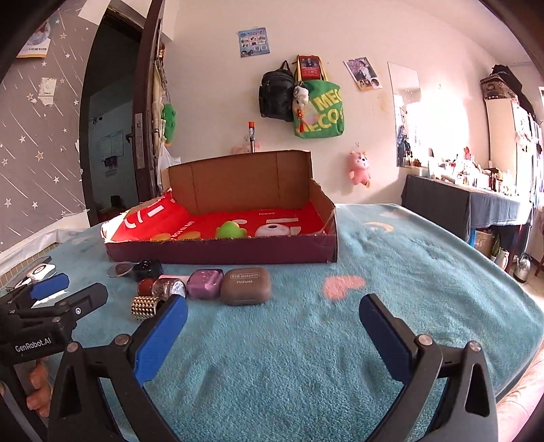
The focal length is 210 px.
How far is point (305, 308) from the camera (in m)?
0.177
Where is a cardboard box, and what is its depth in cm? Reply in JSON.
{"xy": [261, 180], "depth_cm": 46.4}
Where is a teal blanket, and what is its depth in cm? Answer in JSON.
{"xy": [293, 367], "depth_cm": 11.8}
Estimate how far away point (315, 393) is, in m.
0.097
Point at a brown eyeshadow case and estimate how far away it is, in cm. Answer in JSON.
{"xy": [248, 286], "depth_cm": 18.7}
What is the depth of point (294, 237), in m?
0.228
